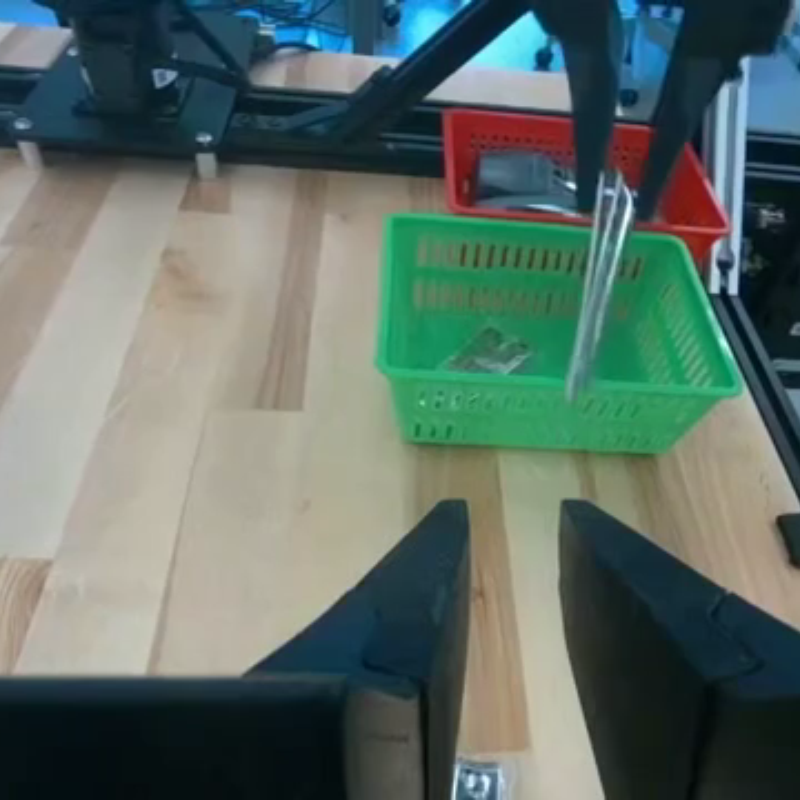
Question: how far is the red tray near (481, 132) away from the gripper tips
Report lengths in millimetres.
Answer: ~379mm

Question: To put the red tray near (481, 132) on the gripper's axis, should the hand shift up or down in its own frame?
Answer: up

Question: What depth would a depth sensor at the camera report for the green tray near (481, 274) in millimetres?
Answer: ~375mm

